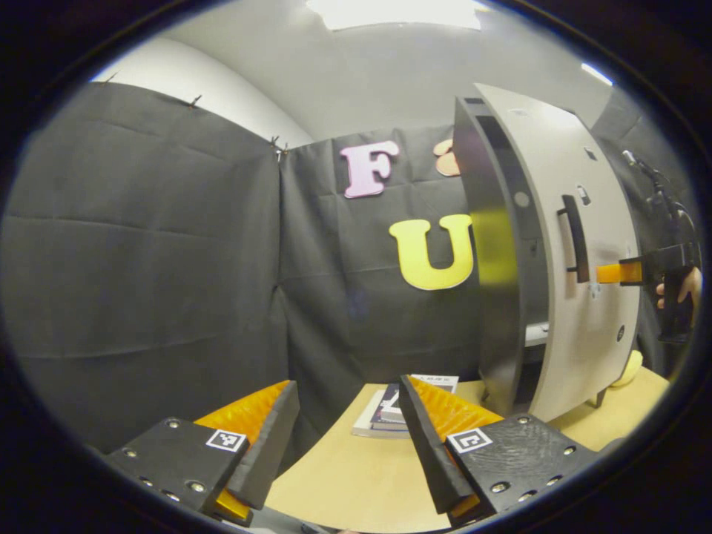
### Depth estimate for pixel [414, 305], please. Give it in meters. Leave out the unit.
0.487

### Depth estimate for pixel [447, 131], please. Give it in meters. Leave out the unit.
0.549

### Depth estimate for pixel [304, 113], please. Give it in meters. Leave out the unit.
1.063

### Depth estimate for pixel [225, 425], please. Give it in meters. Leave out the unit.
0.071

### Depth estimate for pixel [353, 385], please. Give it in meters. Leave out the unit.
0.501

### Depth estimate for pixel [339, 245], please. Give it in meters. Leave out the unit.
0.549

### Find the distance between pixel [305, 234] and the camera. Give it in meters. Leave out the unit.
0.570

